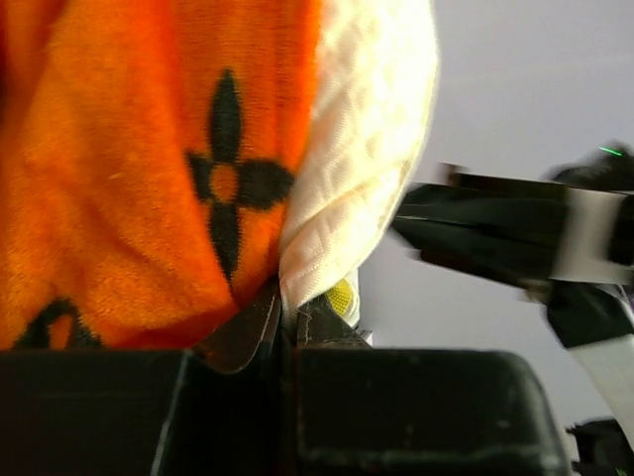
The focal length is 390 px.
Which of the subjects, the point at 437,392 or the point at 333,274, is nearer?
the point at 437,392

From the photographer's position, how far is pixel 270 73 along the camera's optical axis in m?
0.14

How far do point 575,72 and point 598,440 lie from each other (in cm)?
55.6

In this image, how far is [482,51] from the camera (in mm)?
684

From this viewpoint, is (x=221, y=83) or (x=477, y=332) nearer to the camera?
(x=221, y=83)

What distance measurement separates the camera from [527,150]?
0.68 metres

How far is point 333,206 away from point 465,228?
144 millimetres

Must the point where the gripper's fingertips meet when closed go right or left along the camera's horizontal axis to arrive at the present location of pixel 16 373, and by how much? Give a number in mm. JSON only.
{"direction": "left", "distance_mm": 21}

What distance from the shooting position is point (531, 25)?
2.138ft

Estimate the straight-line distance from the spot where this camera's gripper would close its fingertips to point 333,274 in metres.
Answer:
0.03

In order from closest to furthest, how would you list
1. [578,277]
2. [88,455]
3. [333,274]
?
[88,455] → [333,274] → [578,277]

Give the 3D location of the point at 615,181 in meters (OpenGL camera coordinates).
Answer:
(0.211, 0.040, -0.268)

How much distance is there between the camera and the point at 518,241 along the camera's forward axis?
0.24m

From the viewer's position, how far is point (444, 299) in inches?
30.74

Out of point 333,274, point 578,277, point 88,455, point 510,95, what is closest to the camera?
point 88,455

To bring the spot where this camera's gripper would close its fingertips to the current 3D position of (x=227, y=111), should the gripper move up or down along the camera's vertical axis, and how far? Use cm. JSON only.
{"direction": "up", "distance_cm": 6.2}

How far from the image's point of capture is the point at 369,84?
137 mm

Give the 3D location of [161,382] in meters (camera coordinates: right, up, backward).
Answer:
(-0.014, -0.013, -0.036)

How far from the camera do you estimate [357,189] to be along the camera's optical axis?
13.4 centimetres

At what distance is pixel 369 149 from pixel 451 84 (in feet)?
2.21

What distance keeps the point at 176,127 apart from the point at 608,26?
76.3 centimetres

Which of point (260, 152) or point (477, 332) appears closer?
point (260, 152)

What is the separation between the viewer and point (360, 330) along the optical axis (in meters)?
0.86

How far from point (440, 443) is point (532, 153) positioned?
77.2 cm

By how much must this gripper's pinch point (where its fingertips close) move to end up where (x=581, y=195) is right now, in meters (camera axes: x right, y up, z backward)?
(0.160, 0.042, -0.072)

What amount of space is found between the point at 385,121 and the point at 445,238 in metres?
0.14

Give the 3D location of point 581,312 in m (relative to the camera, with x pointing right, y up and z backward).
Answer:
(0.222, -0.061, -0.318)
